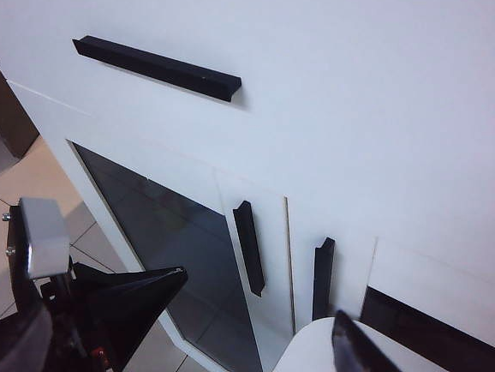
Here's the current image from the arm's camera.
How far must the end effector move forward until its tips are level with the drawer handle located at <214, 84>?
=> The drawer handle located at <214, 84>: 0.166 m.
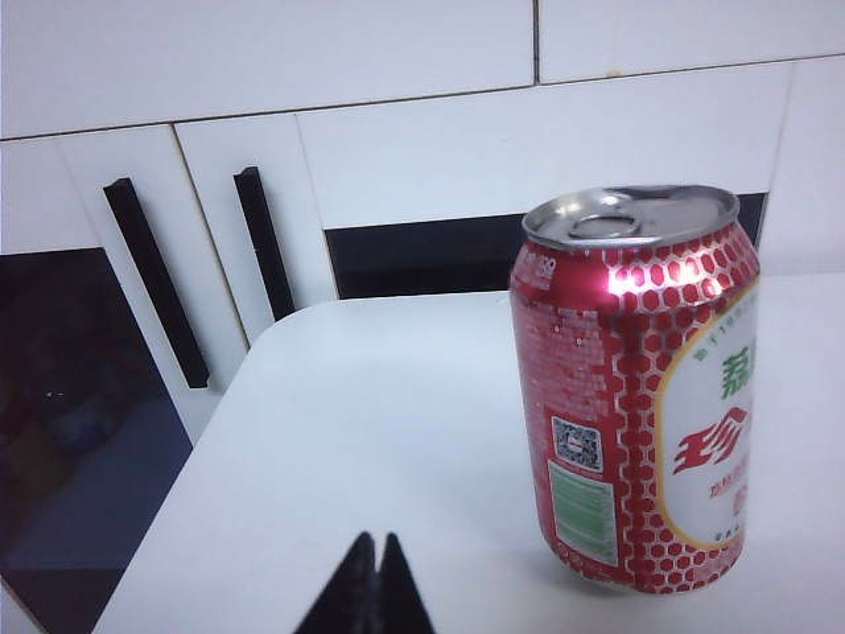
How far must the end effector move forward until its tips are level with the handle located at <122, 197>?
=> The handle located at <122, 197>: 0.267 m.
